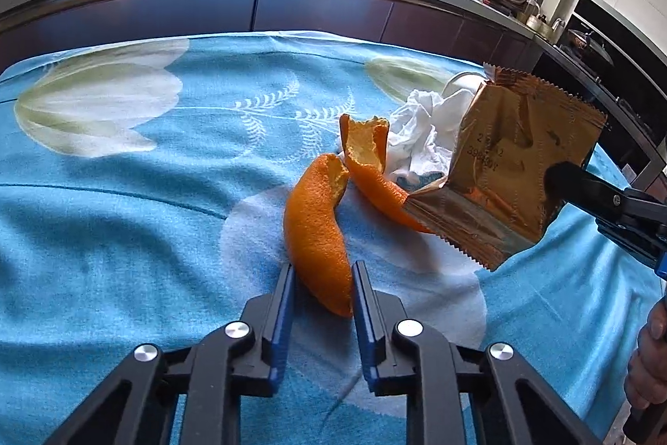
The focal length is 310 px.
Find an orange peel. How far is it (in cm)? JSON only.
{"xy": [313, 237], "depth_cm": 12.1}
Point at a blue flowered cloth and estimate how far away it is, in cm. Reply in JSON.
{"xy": [101, 210], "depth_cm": 11.9}
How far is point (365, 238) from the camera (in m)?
0.154
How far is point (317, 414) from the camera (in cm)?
9.4
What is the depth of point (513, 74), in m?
0.118
